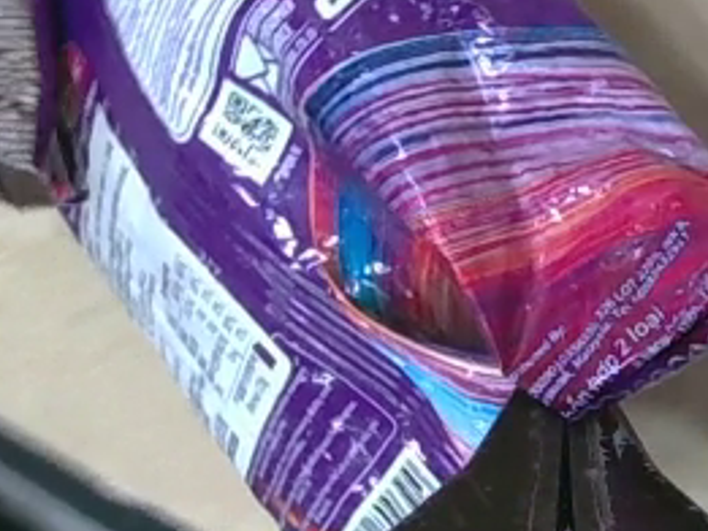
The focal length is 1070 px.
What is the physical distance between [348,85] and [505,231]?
28mm

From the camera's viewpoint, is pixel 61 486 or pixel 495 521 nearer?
pixel 495 521

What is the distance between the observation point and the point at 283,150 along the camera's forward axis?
0.490 ft

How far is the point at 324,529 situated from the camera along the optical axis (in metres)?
0.169

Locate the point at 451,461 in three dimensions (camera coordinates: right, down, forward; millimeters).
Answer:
(13, 26, 144)

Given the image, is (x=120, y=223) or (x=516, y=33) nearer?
(x=516, y=33)

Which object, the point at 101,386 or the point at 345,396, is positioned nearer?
the point at 345,396

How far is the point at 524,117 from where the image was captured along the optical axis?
0.417ft

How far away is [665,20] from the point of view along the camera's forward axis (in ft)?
0.520

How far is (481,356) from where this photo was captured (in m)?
0.127

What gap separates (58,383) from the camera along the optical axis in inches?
11.05

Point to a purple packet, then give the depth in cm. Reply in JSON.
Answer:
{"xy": [397, 125], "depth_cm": 13.1}

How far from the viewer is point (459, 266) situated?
4.90 inches

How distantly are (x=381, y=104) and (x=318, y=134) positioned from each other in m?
0.012

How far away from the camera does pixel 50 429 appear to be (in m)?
0.289

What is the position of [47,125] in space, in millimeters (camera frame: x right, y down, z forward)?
(-51, -24, 195)

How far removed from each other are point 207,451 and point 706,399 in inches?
4.89
